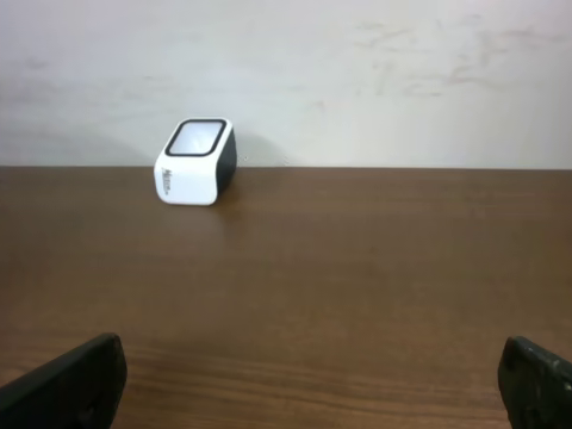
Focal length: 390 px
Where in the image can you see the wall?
[410, 72]
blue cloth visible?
No
